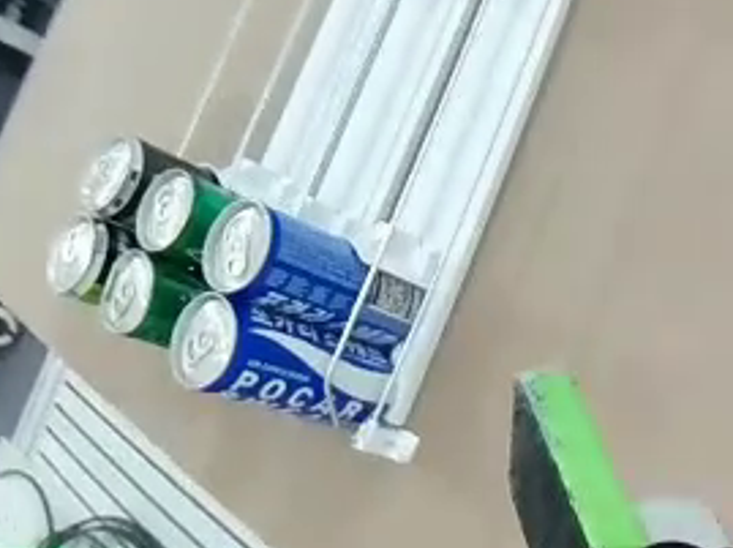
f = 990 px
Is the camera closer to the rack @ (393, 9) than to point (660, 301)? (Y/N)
N
